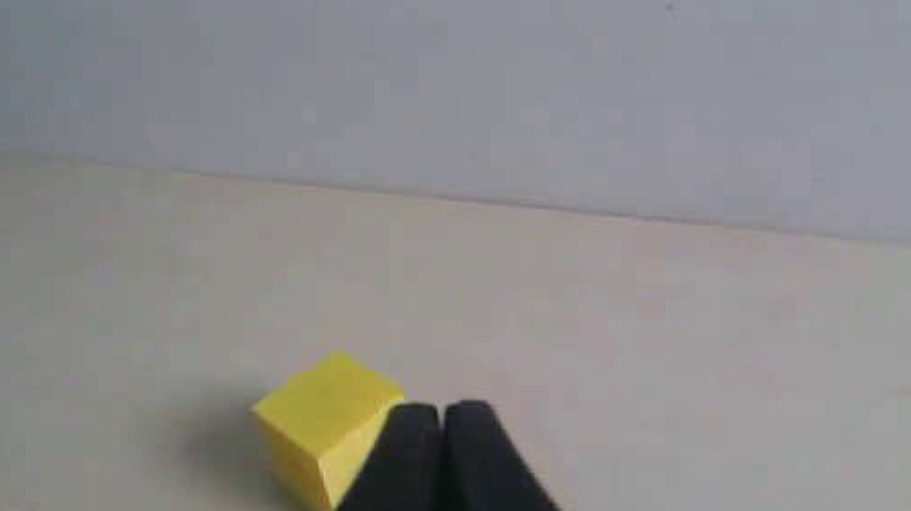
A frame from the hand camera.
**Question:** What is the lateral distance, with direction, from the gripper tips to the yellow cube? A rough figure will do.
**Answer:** Roughly 5 centimeters left.

